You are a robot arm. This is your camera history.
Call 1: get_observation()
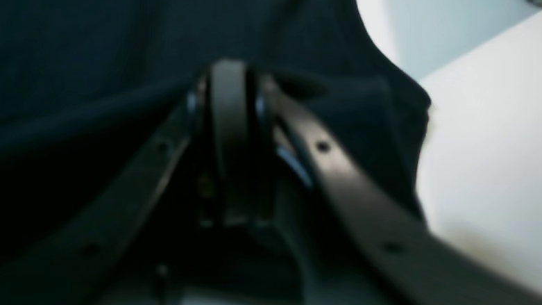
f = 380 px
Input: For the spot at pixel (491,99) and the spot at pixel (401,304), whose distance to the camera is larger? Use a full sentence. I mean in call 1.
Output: Between the spot at pixel (491,99) and the spot at pixel (401,304), the greater distance from the camera belongs to the spot at pixel (491,99).
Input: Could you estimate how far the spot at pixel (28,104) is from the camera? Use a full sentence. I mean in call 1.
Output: By my estimate, the spot at pixel (28,104) is 8.9in from the camera.
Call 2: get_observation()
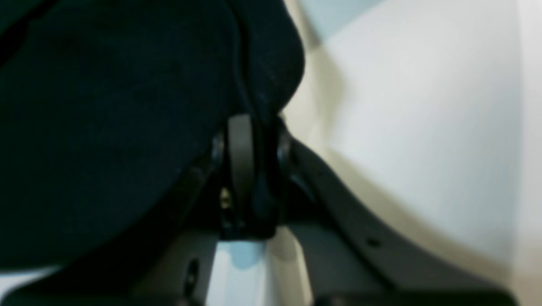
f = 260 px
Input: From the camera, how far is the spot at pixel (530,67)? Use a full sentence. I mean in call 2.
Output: The scene depth at the spot at pixel (530,67) is 5.3in.
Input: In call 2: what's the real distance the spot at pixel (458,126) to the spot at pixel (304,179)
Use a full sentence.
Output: The distance of the spot at pixel (458,126) from the spot at pixel (304,179) is about 3.7in.
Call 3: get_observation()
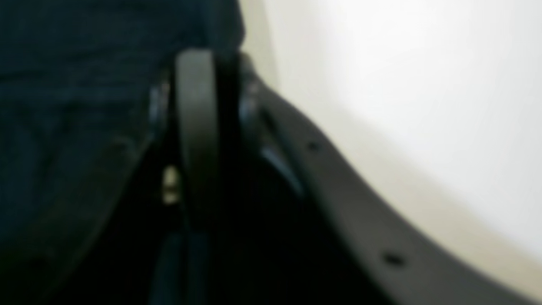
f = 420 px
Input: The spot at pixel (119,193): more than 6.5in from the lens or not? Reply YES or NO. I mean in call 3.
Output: NO
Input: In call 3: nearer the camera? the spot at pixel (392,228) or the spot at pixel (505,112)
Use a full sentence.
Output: From the camera's viewpoint, the closer of the spot at pixel (392,228) and the spot at pixel (505,112) is the spot at pixel (392,228).
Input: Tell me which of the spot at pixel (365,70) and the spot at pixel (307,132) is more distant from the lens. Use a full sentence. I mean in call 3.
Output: When the spot at pixel (365,70) and the spot at pixel (307,132) are compared by camera distance, the farther is the spot at pixel (365,70).
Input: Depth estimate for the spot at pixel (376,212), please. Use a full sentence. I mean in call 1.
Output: From where the picture was taken, the spot at pixel (376,212) is about 2.7in away.
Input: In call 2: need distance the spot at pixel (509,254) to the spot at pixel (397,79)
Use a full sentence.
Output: The direct distance between the spot at pixel (509,254) and the spot at pixel (397,79) works out to 3.8in.
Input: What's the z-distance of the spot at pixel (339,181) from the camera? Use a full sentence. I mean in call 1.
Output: Along the camera's viewing axis, the spot at pixel (339,181) is 2.9in out.
